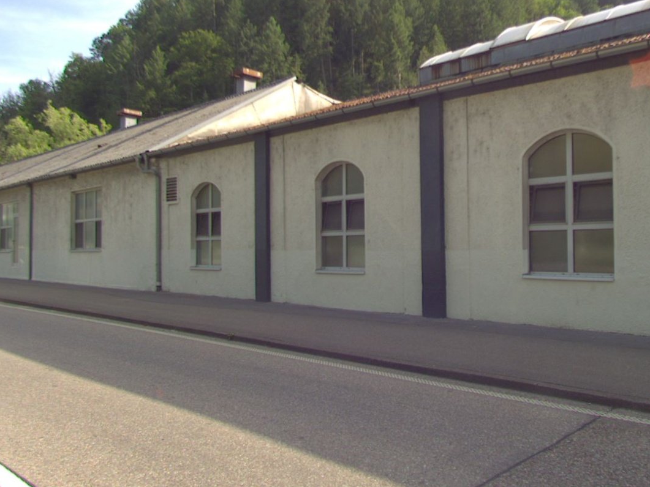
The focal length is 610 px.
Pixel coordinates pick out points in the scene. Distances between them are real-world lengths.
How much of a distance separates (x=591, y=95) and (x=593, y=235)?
2.88 meters

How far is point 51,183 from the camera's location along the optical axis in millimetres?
23556

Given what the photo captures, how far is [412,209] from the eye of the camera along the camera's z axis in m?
10.9

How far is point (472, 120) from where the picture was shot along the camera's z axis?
9944 mm

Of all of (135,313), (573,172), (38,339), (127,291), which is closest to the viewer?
(573,172)

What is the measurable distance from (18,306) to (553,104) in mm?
12990

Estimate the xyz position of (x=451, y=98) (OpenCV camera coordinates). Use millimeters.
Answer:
(2180, -2432, 10266)

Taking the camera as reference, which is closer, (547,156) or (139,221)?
(547,156)

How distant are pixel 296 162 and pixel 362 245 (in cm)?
250

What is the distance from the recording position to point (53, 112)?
72.3 m

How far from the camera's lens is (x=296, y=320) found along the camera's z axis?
10488 millimetres

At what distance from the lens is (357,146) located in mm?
11941

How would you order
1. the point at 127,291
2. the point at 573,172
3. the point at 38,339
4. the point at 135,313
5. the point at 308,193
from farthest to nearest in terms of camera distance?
1. the point at 127,291
2. the point at 308,193
3. the point at 135,313
4. the point at 38,339
5. the point at 573,172

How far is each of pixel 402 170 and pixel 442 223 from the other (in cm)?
137

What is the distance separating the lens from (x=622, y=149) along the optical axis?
8.14 metres

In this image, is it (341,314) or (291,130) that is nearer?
(341,314)

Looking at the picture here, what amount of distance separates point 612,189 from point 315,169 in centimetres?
626

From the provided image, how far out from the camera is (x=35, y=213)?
24730 mm

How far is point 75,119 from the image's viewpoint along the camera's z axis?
73.3m

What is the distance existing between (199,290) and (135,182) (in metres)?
4.42

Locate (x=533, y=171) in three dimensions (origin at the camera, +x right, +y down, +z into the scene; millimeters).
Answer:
(3297, -1121, 9357)

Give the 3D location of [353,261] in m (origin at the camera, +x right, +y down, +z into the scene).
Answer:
(0.61, 0.36, 12.49)

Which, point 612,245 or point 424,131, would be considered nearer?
point 612,245
